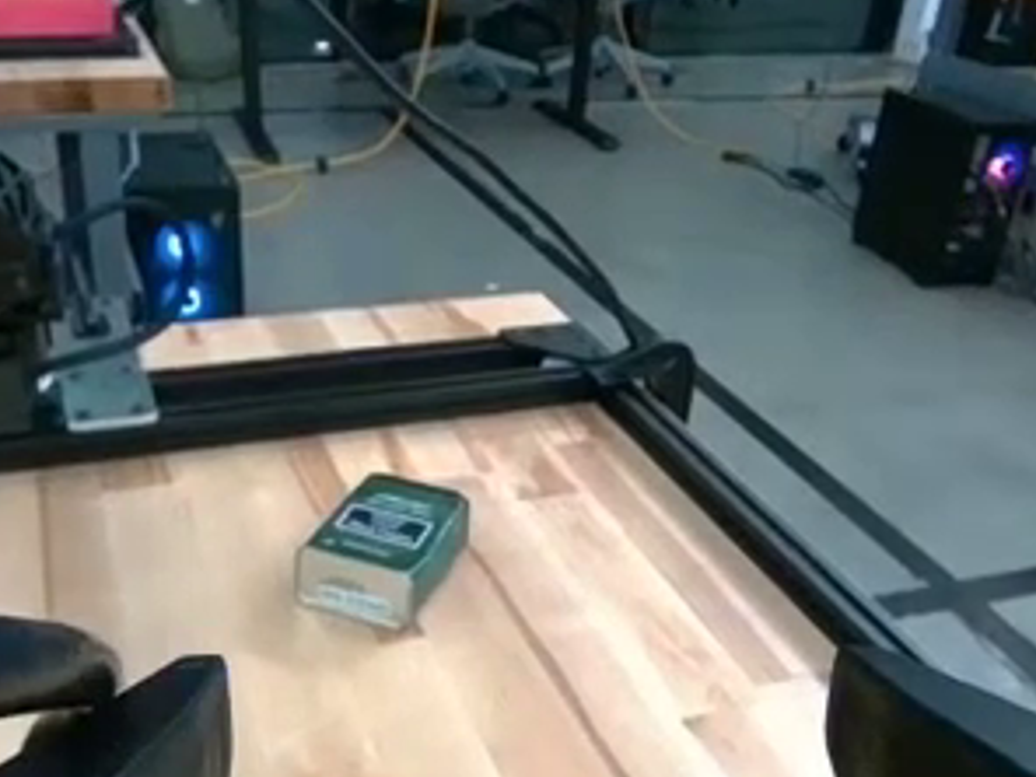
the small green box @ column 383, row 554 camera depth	533 millimetres.
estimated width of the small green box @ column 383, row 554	67 millimetres.
